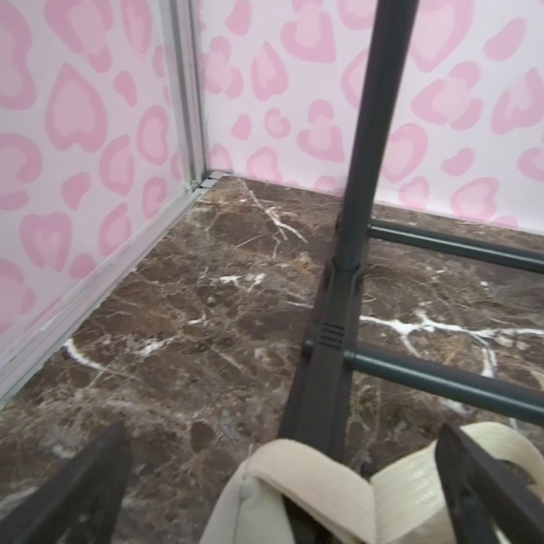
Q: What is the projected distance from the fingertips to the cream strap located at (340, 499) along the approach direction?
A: 1.7 centimeters
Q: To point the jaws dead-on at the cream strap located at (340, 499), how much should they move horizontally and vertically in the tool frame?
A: 2.5 centimeters to the right, then 6.2 centimeters down
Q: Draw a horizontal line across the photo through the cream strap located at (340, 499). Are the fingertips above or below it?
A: above
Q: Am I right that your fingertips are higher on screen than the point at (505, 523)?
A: yes
